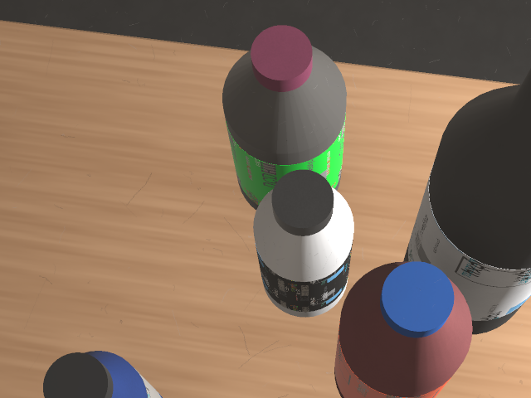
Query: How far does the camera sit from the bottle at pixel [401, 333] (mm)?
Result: 429
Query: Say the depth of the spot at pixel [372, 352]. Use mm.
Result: 457
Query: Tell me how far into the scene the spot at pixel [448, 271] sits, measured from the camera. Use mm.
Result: 506
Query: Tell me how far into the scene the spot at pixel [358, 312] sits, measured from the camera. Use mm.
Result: 463
